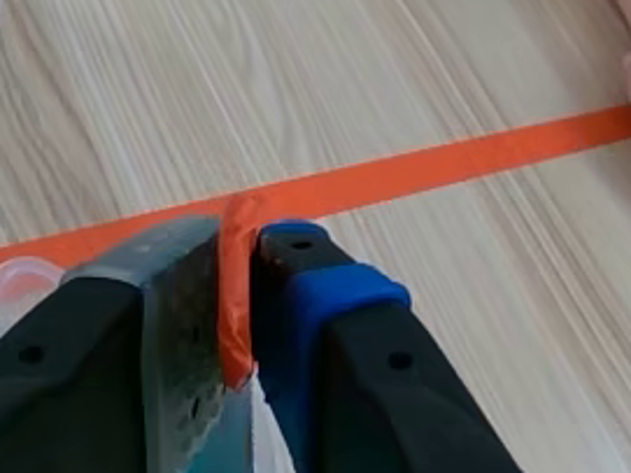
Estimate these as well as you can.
Q1. How far off is pixel [543, 192] from whoever took this picture?
A1. 422 mm.

Q2. Depth of pixel [287, 201] from the viewer?
A2. 373 mm.

Q3. I'm trying to figure out if pixel [75, 364] or pixel [171, 157] is closer to the camera. Which?
A3. Pixel [75, 364].

Q4. the depth at pixel [315, 115]?
A4. 401 mm.

Q5. From this vantage point, how far off is pixel [390, 201]?
A5. 390 mm.

Q6. Is the camera more than 200 mm away from pixel [625, 257]? (yes/no)
A6. Yes.

Q7. Estimate the real-world distance between pixel [75, 364] and pixel [315, 115].
A7. 321 mm.

Q8. what is distance between pixel [171, 157] and pixel [287, 201]
A8. 50 mm.

